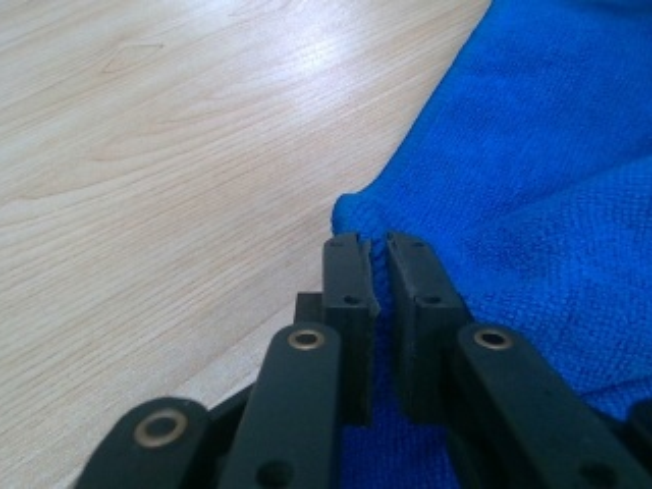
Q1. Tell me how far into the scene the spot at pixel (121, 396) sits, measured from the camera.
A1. About 0.129 meters.

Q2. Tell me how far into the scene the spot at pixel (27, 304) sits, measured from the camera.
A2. About 0.146 meters.

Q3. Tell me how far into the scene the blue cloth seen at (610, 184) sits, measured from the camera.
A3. About 0.127 meters.

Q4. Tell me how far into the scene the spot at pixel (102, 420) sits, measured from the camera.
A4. About 0.126 meters.

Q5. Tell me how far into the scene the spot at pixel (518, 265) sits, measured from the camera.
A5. About 0.115 meters.

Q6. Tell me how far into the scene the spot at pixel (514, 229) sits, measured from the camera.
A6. About 0.126 meters.

